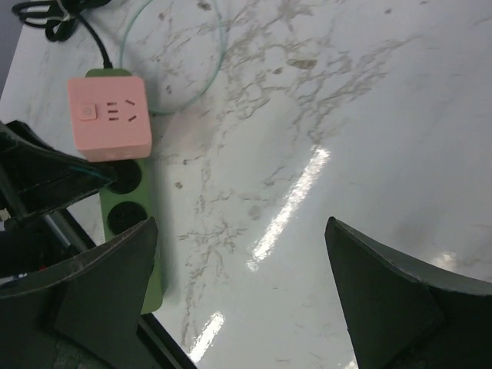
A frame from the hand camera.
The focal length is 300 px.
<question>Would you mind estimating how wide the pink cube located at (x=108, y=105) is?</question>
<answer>Roughly 0.059 m.</answer>
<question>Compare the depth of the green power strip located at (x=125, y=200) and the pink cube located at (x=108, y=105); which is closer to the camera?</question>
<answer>The pink cube is closest.</answer>
